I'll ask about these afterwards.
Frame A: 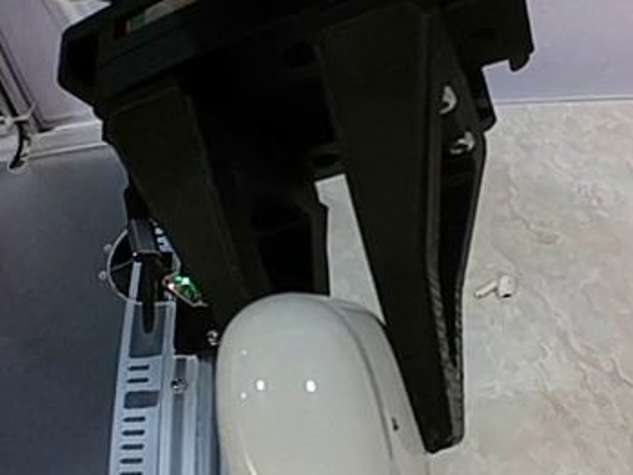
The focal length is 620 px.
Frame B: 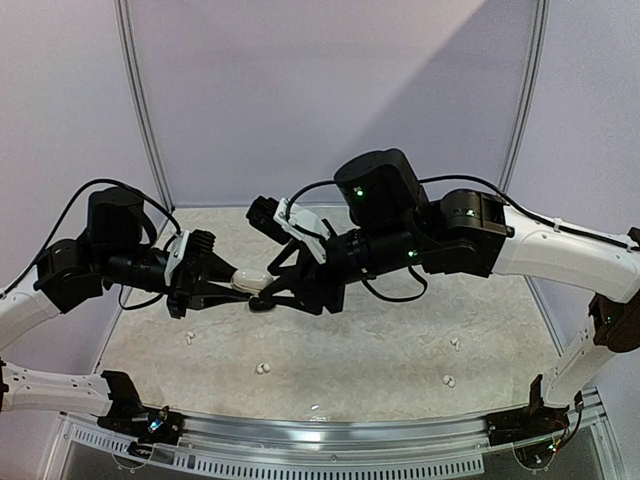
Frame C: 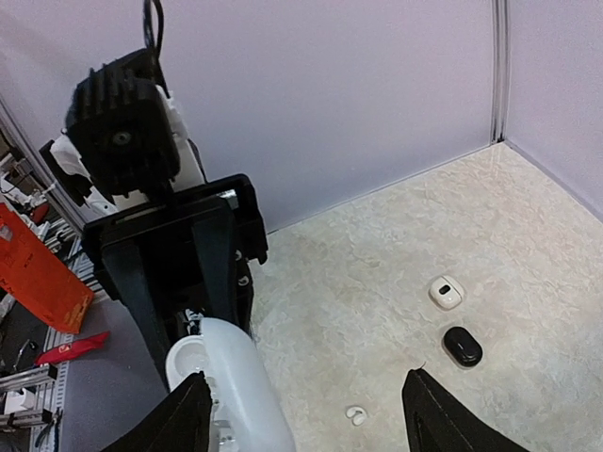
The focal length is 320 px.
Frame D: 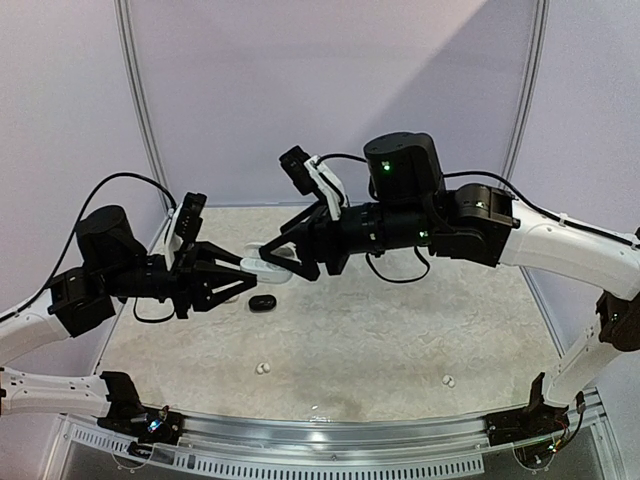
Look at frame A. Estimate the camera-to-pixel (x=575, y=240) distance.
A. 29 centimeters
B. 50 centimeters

B.

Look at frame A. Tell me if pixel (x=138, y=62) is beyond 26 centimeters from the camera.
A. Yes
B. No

B.

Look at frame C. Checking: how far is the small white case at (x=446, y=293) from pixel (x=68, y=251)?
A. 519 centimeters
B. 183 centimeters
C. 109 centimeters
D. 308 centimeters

C.

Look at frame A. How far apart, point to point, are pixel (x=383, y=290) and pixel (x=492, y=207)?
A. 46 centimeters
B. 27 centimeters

A.

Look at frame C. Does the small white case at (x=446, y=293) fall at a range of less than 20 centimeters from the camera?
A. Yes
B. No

B.

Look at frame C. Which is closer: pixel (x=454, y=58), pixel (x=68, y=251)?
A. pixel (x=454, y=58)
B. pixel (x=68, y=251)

A.

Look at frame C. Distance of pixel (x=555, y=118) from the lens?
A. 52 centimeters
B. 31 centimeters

A.

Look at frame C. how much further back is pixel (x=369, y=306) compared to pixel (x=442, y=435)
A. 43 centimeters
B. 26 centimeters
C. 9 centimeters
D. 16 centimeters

A.

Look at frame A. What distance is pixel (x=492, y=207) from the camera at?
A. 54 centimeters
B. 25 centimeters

A.

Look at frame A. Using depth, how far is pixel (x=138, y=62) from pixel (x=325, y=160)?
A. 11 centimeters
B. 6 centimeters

B.

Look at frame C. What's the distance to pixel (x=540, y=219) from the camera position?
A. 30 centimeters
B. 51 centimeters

B.

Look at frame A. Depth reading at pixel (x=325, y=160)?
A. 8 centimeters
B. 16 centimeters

B.

